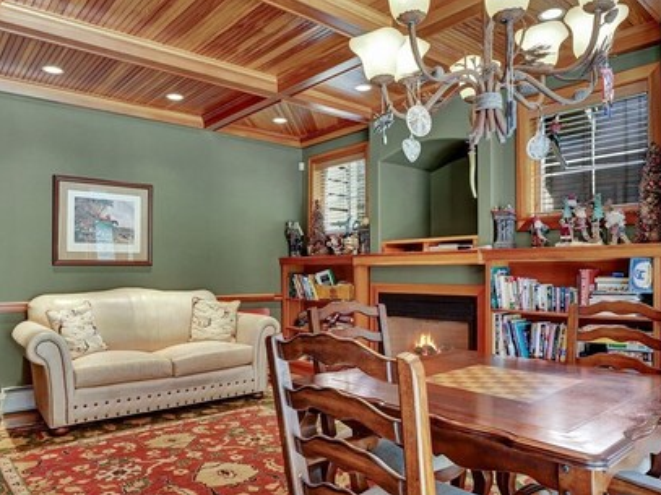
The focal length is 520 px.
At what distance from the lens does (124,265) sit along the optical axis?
4.72 meters

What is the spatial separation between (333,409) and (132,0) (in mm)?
2652

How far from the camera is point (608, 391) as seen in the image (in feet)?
5.51

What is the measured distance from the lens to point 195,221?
5.19m

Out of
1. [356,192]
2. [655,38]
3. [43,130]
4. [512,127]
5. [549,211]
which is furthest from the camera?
[356,192]

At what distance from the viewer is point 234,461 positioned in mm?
2973

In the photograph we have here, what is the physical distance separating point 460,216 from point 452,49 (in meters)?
1.83

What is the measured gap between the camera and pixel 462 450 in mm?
1350

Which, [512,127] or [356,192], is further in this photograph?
[356,192]

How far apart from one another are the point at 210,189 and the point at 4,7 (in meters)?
2.59

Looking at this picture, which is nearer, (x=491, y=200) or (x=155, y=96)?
(x=491, y=200)

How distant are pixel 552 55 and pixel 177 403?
3.40m

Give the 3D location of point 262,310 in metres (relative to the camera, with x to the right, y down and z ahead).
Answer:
(-0.69, 0.64, 5.24)

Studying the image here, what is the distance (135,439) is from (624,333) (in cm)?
294

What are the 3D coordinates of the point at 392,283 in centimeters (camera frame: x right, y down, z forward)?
(54, 32, 456)

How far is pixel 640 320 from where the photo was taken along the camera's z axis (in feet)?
9.61

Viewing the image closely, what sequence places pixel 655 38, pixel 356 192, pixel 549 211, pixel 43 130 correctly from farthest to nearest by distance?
pixel 356 192 > pixel 43 130 > pixel 549 211 > pixel 655 38

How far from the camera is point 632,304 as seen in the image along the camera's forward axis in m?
2.17

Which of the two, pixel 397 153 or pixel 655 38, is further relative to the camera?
pixel 397 153

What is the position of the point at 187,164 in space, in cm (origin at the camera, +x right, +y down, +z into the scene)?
(-140, -81, 515)

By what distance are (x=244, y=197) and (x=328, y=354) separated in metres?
4.51

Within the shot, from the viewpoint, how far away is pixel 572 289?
3237mm

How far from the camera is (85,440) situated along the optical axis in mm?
3367
